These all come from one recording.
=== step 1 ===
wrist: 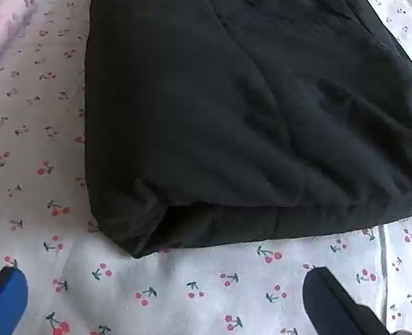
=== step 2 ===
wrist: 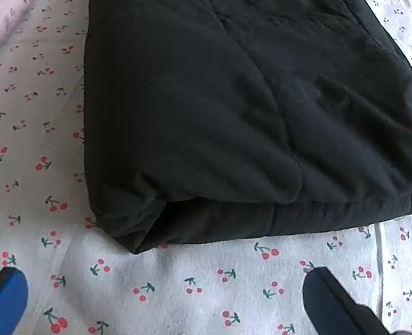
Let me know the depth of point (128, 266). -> 0.206 metres
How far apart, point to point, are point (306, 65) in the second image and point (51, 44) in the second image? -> 0.269 metres
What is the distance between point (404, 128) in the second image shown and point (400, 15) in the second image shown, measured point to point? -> 0.330 metres
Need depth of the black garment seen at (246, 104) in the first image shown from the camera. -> 0.177 metres
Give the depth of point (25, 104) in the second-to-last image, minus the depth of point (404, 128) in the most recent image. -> 0.074 metres
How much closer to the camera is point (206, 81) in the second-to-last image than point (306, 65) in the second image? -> 0.034 metres
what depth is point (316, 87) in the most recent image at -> 0.198 metres
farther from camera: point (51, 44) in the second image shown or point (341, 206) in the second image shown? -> point (51, 44) in the second image shown
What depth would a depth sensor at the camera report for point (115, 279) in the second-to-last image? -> 0.199 metres
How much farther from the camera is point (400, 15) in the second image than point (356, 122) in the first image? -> 0.203 metres
